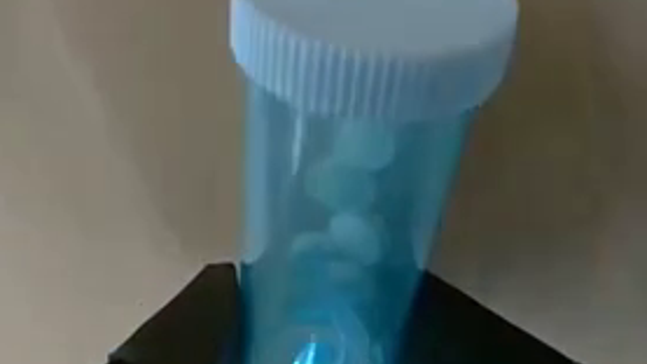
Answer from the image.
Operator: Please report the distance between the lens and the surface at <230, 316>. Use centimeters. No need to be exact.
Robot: 9 cm
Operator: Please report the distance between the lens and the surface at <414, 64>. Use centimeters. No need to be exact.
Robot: 7 cm
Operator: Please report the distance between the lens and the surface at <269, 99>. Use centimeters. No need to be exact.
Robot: 8 cm
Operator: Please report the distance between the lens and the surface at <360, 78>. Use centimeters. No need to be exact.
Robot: 7 cm
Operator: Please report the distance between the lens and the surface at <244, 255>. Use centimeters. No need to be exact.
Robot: 9 cm
